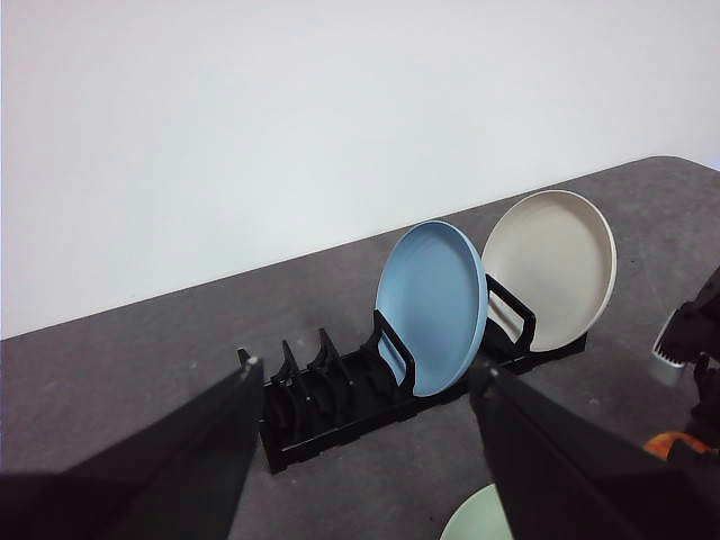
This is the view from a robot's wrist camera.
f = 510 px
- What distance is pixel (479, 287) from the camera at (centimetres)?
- About 50.8 centimetres
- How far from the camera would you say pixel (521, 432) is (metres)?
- About 0.099 metres
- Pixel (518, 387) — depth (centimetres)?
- About 11.0 centimetres
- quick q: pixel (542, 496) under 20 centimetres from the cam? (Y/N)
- Y
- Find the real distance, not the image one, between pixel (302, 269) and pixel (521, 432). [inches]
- About 30.8 inches
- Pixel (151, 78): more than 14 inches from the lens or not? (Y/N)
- Y
